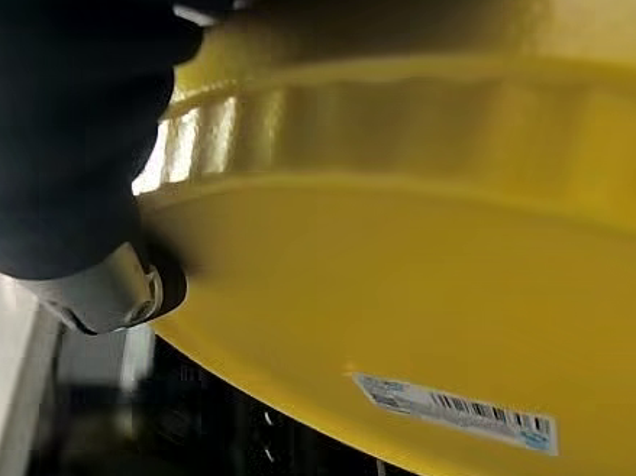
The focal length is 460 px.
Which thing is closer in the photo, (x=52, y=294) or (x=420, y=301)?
(x=52, y=294)

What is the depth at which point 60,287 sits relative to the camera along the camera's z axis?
75 millimetres

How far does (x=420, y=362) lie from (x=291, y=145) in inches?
3.66

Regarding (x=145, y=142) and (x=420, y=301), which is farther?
(x=420, y=301)

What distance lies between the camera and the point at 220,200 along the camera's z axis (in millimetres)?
88

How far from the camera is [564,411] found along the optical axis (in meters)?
0.130

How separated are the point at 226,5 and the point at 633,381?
11.2 cm

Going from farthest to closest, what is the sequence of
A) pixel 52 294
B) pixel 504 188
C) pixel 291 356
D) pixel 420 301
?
pixel 291 356 > pixel 420 301 > pixel 52 294 > pixel 504 188

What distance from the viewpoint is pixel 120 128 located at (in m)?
0.059

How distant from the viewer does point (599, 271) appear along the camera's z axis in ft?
0.251

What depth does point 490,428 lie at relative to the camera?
0.523 ft

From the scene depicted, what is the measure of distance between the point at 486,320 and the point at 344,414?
4.42 inches

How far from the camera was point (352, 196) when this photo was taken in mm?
75

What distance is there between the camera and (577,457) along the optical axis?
6.16 inches

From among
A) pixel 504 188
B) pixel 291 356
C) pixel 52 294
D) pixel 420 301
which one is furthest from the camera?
pixel 291 356

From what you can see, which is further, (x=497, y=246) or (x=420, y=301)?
(x=420, y=301)

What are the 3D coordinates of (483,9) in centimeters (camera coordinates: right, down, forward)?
(2.0, -2.8, 5.6)

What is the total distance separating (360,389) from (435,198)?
0.122m

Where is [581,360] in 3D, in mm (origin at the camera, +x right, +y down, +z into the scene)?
(58, 27, 104)

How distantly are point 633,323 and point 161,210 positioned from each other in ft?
0.305

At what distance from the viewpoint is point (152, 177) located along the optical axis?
79 mm

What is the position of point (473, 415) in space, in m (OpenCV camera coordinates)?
(0.051, 0.059, 0.156)
